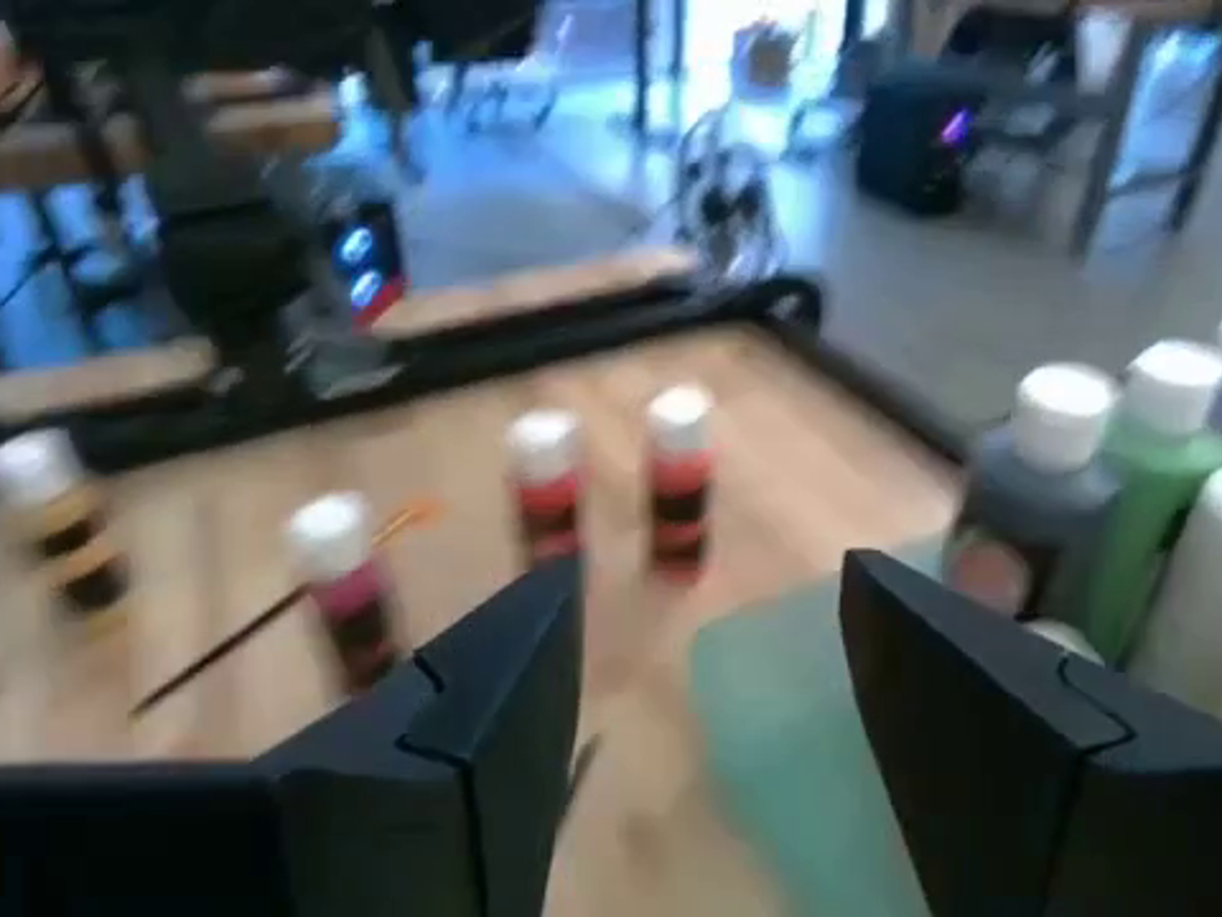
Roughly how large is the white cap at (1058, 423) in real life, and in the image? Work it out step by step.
True size ≈ 3.6 cm
Edges: (1047, 469), (1073, 365)
Size in the image = sqrt((1073 - 1047)^2 + (469 - 365)^2) = 107 px
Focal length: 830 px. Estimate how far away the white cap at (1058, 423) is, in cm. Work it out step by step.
Depth = focal length * true size / size in the image = 830 * 3.6 / 107 = 27.9 cm
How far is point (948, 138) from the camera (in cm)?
317.8
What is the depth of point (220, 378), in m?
0.543
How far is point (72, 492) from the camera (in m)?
0.371
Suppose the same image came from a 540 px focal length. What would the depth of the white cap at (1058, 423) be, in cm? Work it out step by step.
Depth = focal length * true size / size in the image = 540 * 3.6 / 107 = 18.2 cm
